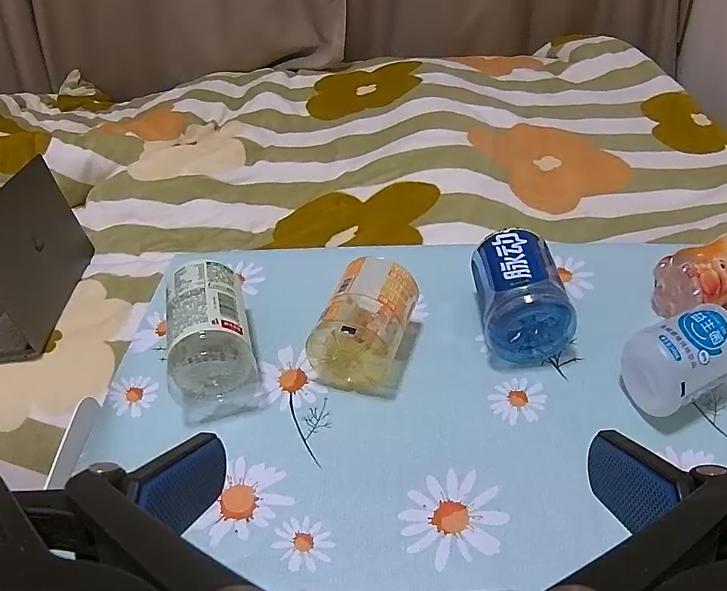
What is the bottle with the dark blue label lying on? It is lying on the light blue surface printed with daisies.
Give me the range from the camera to the yellow cup at 363,323. 14.3 inches
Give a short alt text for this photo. Plastic bottles on a flowery table beside a bed
I'm wondering how far the point at 681,358 is from the daisy-print table at 464,466. 6.1 inches
dist the point at 522,289 to the orange cup at 706,276? 6.0 inches
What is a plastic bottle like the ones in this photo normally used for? It is normally used for holding a drink.
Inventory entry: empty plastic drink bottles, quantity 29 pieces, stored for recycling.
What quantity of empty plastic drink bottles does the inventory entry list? 29 pieces
Find the distance between the flowered striped quilt at 388,148 and the point at 14,269. 25.5 inches
